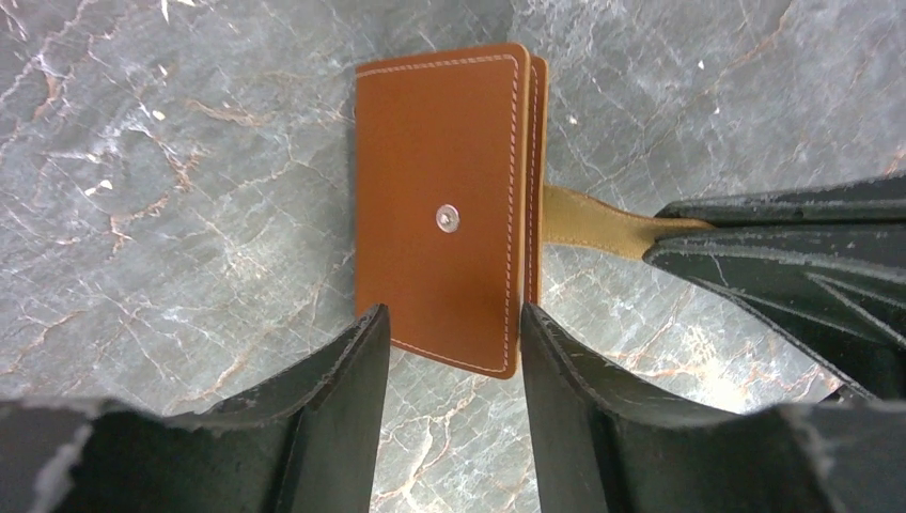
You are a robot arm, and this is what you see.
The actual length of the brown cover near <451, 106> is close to 0.102 m.
